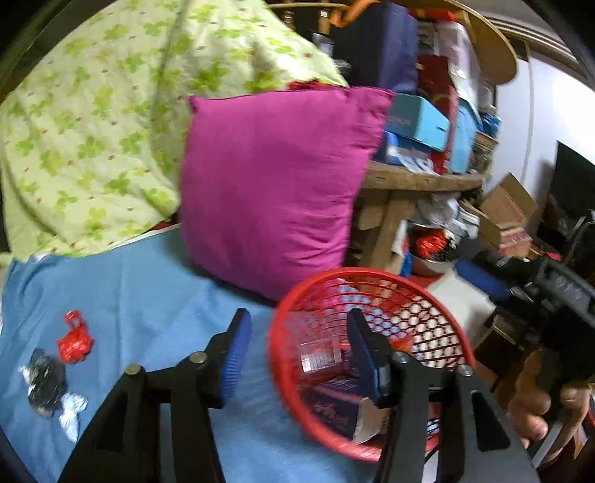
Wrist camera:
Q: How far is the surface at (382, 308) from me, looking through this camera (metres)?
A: about 0.313 metres
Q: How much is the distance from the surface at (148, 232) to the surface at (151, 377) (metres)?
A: about 0.787 metres
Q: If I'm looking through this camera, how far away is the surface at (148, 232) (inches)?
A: about 26.7 inches
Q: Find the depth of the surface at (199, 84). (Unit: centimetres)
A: about 47.5 centimetres
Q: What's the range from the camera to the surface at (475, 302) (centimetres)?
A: about 103.1 centimetres
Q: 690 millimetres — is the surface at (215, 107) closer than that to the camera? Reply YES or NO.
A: YES
